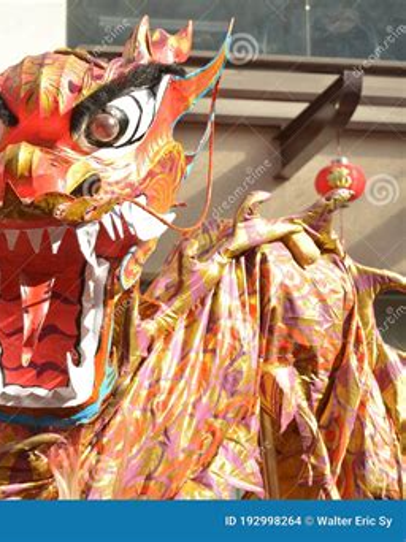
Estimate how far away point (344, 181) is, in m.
6.070
